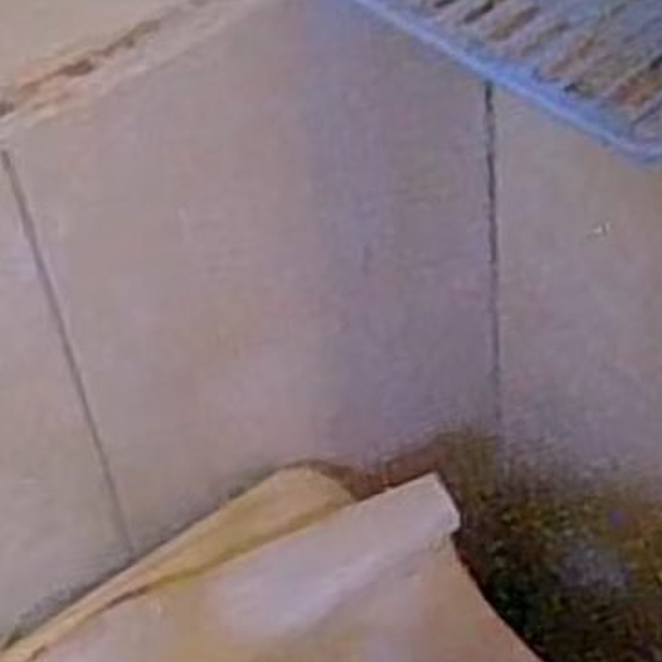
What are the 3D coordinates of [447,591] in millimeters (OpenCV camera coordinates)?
(52, 116, 634)

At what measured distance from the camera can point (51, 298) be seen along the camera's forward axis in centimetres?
58.4

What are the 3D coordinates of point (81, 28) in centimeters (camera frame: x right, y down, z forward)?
(-9.8, -11.8, 54.0)

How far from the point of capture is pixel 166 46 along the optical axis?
0.566 meters

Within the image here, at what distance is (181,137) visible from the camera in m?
0.588

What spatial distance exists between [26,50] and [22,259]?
0.285 ft

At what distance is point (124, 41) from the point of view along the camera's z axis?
1.820 feet

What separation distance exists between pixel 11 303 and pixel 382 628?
0.217 metres

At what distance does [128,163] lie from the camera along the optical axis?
1.898 feet

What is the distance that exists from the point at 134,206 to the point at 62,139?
0.047 meters

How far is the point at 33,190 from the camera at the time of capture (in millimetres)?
555

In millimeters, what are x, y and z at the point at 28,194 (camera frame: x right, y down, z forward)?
(-121, -55, 554)

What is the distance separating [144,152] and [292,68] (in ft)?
0.247

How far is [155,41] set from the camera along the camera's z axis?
1.847ft

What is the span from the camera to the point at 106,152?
1.868 ft

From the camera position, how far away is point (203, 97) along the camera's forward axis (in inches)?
22.96
